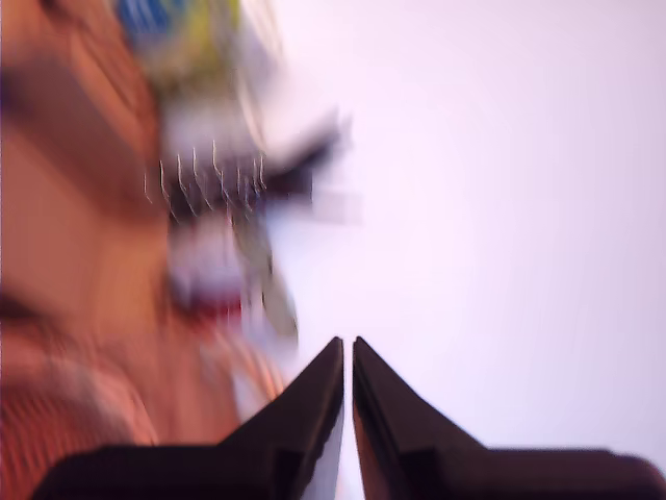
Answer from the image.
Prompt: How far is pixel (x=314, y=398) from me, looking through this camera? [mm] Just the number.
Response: 94

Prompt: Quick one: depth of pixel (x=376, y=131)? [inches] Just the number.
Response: 27.5

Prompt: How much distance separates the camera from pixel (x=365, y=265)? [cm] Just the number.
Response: 66.4

